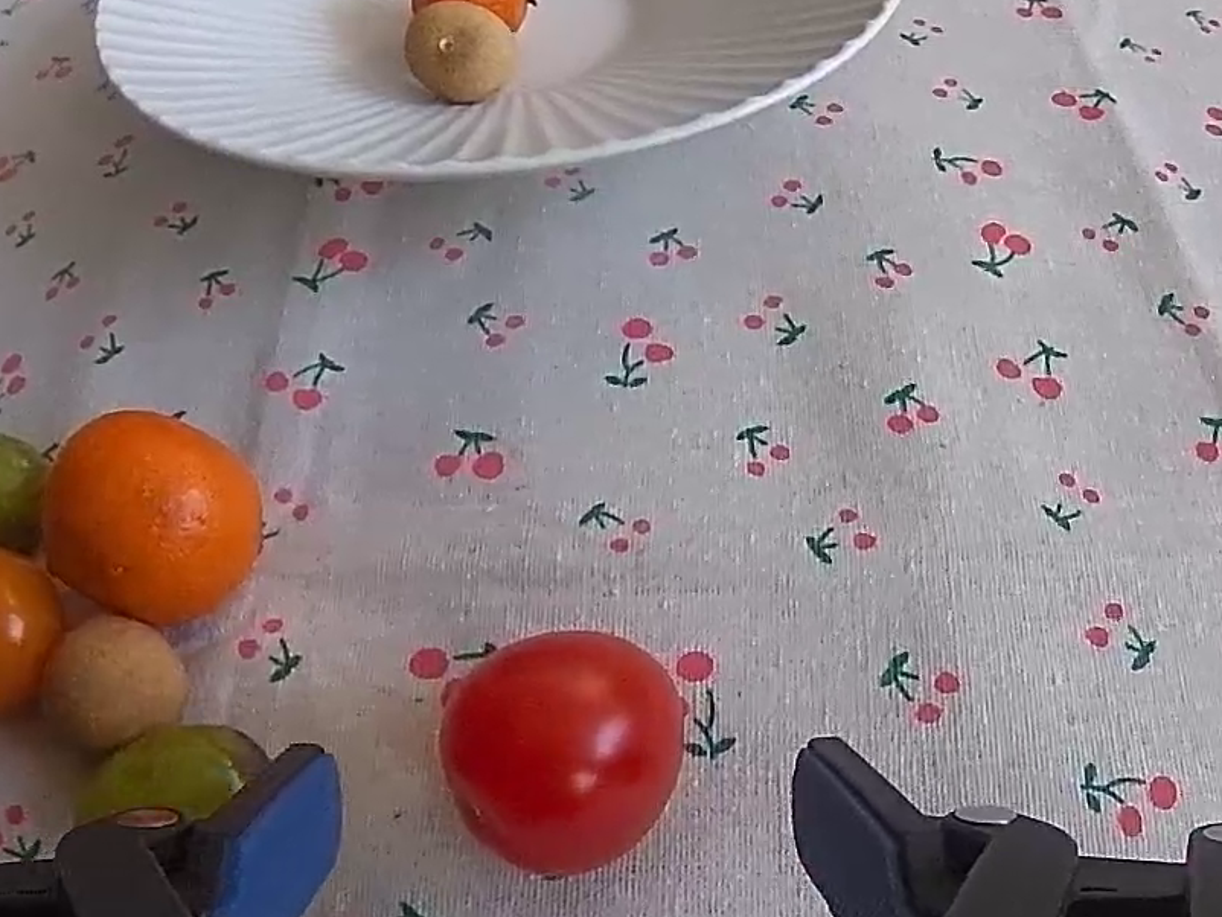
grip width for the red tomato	0.037 m.
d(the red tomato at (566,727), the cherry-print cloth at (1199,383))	0.157 m.
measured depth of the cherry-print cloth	0.217 m.
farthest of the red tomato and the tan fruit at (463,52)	The tan fruit.
